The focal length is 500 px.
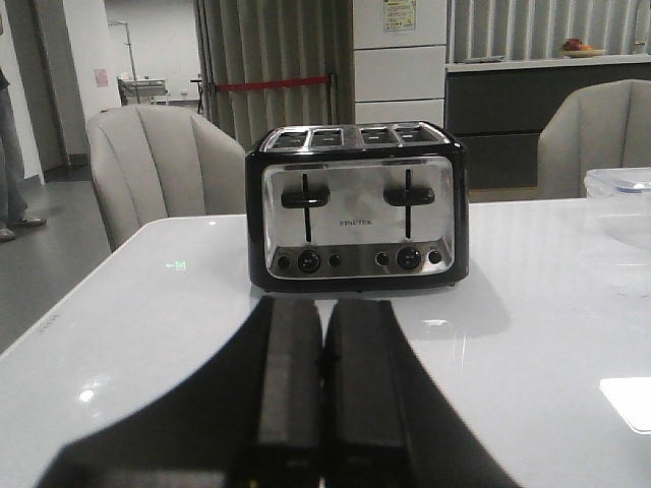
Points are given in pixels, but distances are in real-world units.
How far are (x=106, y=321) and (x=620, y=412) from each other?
50.7 centimetres

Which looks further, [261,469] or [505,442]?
[505,442]

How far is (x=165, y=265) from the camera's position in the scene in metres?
0.717

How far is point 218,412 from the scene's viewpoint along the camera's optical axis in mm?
73

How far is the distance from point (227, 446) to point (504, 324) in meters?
0.496

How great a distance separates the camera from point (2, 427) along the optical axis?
40.2 cm

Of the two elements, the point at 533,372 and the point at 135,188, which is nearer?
the point at 533,372

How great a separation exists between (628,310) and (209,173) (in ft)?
4.290

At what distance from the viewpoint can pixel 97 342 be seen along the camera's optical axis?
0.524 meters

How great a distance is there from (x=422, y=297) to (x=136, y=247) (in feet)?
1.536

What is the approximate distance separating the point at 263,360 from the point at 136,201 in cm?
149.7

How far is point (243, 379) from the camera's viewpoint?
8.3 centimetres

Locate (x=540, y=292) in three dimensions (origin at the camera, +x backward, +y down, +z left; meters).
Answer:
(-0.582, 0.082, -0.248)

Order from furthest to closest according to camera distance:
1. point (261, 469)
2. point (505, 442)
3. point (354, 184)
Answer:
point (354, 184), point (505, 442), point (261, 469)

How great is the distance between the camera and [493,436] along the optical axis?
36.5 centimetres

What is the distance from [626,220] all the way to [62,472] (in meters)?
0.912

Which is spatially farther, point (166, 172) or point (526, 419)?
point (166, 172)

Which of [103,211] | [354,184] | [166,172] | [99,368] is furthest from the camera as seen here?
[166,172]

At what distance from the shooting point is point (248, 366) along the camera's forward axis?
3.44 inches

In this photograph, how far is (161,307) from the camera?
59.1 cm

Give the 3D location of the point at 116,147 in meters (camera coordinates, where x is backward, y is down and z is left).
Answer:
(-1.434, -0.210, 0.600)

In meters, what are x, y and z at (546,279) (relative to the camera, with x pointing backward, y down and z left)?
(-0.617, 0.071, -0.271)

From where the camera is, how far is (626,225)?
2.576ft
